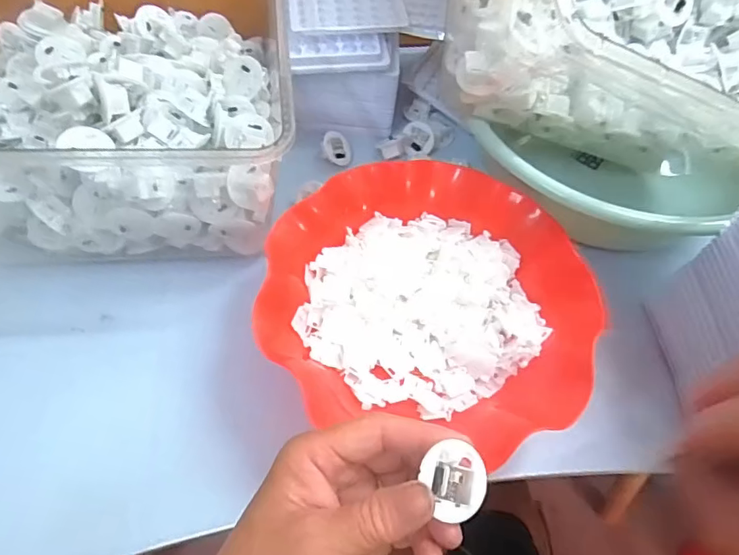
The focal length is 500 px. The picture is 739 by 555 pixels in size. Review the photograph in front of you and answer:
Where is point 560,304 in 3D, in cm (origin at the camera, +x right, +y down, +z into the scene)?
(14.0, 2.0, 37.0)

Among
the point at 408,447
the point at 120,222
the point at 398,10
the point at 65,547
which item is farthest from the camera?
the point at 398,10

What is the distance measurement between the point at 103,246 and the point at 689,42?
478mm

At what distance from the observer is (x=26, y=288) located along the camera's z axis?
1.242 ft

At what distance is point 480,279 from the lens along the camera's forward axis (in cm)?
38.3

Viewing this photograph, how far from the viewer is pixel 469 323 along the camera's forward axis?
378 millimetres

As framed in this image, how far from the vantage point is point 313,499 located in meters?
0.22

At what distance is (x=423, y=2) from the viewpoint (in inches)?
17.71

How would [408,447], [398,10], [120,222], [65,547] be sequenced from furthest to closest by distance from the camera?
1. [398,10]
2. [120,222]
3. [65,547]
4. [408,447]

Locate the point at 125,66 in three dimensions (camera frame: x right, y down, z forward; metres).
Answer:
(-0.169, -0.146, 0.349)

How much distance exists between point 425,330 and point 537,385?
8.8cm

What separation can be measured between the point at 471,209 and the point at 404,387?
149 millimetres

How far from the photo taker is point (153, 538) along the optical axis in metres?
0.31

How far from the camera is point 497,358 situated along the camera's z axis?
0.36 meters

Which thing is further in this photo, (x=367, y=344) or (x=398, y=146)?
(x=398, y=146)

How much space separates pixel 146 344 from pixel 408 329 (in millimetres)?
195

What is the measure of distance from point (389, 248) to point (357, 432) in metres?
0.18

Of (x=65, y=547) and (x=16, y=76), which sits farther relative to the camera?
(x=16, y=76)

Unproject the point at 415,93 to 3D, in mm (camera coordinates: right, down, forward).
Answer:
(46, -183, 501)

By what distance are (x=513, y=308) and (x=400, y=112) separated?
0.812ft

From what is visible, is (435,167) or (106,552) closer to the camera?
(106,552)

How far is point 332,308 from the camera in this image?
0.37 m

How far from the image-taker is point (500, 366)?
364 mm
